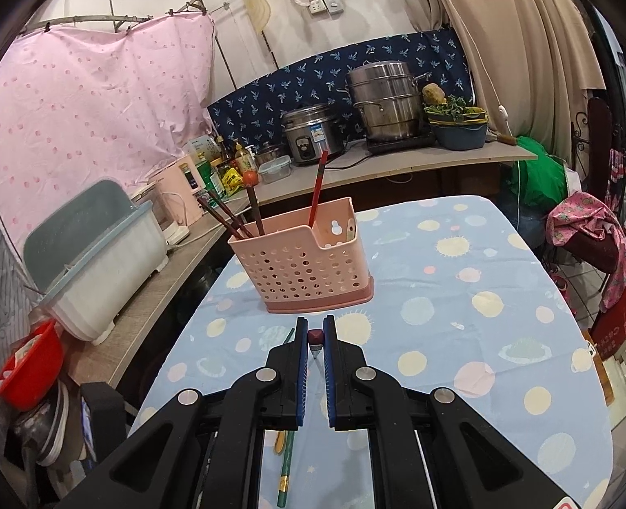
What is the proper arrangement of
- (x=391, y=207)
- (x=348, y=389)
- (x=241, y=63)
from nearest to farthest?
1. (x=348, y=389)
2. (x=391, y=207)
3. (x=241, y=63)

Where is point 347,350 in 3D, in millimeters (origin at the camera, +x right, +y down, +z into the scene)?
(13, 36, 89)

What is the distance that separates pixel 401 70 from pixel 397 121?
21.8 centimetres

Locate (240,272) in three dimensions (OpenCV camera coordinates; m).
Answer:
(-0.171, 0.043, 0.582)

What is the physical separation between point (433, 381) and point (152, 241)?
669 millimetres

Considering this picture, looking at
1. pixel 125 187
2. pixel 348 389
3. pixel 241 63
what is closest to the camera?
pixel 348 389

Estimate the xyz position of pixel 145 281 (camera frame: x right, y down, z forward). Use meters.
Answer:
(-0.463, 0.071, 0.585)

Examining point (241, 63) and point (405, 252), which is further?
point (241, 63)

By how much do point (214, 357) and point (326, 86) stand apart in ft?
4.167

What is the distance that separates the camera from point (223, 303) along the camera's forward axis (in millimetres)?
496

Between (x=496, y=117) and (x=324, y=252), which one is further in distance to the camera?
(x=496, y=117)

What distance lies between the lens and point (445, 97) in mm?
914

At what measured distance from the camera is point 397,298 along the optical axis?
1.160ft

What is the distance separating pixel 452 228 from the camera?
17.43 inches

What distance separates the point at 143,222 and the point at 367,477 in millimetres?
676

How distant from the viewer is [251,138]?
53.06 inches

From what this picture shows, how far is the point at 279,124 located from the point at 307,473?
1451 mm

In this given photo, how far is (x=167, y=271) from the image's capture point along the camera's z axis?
23.14 inches

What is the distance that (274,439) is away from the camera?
0.767 ft

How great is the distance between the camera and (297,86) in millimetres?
1105

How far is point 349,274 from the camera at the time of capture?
354mm

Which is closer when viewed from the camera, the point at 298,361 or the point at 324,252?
the point at 298,361

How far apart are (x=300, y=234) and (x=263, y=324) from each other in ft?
0.592
